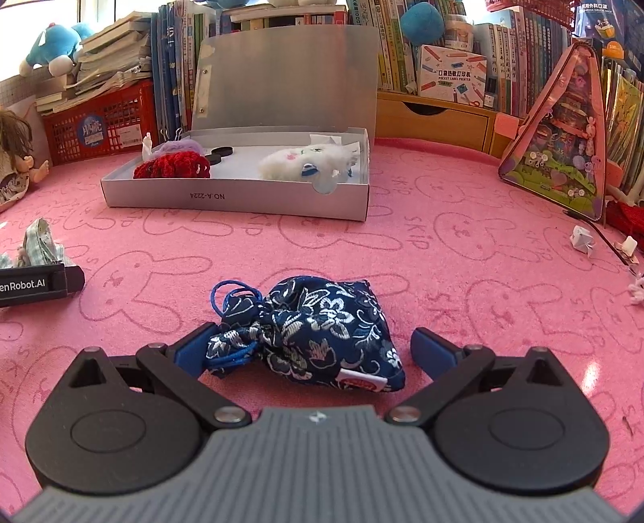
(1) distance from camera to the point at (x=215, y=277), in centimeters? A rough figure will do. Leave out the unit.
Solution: 20
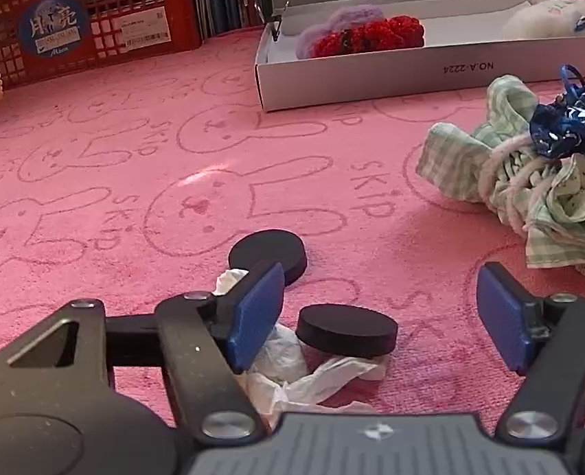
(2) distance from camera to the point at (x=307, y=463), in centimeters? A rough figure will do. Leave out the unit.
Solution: 6
